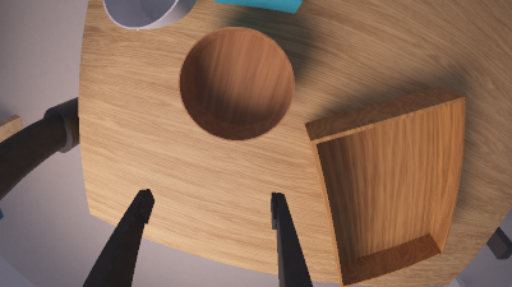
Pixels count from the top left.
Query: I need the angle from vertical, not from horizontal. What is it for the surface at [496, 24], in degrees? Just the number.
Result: 90
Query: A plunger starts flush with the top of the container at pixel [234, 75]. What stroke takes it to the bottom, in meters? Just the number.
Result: 0.05
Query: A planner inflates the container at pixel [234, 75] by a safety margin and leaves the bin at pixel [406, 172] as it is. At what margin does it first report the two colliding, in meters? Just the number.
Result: 0.04
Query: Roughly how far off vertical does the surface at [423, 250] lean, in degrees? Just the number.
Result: 0
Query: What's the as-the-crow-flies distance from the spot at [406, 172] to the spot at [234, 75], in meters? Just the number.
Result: 0.30
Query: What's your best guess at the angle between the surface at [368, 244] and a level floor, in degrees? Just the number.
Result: 0
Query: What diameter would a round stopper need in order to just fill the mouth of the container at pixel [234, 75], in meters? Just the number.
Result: 0.12
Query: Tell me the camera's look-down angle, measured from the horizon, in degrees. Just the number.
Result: 66
